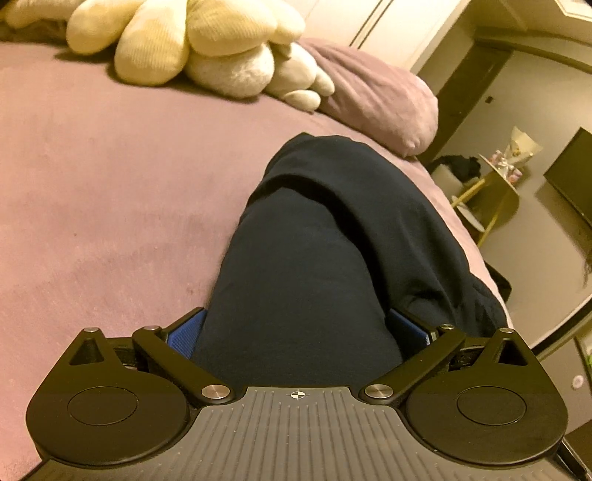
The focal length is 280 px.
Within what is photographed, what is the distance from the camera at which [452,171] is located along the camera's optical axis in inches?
78.94

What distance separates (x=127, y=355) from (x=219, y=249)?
0.432 feet

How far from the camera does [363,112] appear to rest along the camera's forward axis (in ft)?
2.165

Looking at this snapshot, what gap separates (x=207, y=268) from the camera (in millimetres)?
188

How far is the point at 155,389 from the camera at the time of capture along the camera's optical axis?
0.183 ft

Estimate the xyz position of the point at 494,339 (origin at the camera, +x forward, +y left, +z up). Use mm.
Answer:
(73, -70, -34)

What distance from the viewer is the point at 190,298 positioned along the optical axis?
0.542 ft

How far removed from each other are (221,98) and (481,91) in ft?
9.487

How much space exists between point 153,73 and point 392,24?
1.866m

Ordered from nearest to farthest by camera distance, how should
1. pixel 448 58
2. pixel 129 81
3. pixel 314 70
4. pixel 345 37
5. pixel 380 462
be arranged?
pixel 380 462 → pixel 129 81 → pixel 314 70 → pixel 345 37 → pixel 448 58

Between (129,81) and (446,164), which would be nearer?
(129,81)

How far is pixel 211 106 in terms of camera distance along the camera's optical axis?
0.381 meters

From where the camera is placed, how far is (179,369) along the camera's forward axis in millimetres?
68

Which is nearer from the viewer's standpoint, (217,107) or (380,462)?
(380,462)

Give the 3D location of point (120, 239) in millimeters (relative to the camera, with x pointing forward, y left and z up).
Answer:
(165, 121, 1)

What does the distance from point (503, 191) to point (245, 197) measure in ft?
7.020

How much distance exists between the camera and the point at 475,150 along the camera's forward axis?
2037 millimetres

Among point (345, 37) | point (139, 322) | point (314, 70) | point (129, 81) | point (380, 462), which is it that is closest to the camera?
point (380, 462)

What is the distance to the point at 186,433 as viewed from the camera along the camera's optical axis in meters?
0.045

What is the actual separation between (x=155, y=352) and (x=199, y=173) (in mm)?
214

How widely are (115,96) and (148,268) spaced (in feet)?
1.007

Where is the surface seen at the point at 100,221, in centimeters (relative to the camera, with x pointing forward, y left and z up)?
(16.4, 14.0, 1.4)

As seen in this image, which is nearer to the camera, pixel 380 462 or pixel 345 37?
pixel 380 462
